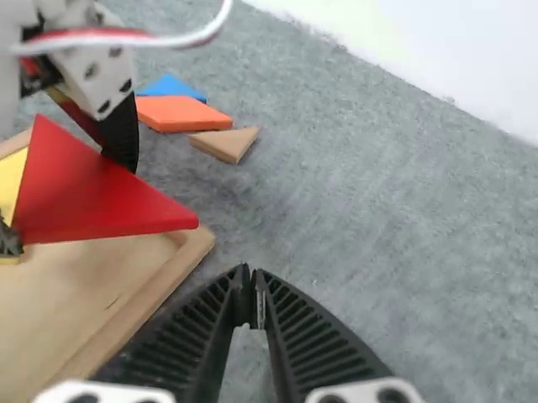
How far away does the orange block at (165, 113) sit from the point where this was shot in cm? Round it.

25

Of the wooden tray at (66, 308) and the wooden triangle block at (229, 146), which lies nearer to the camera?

wooden tray

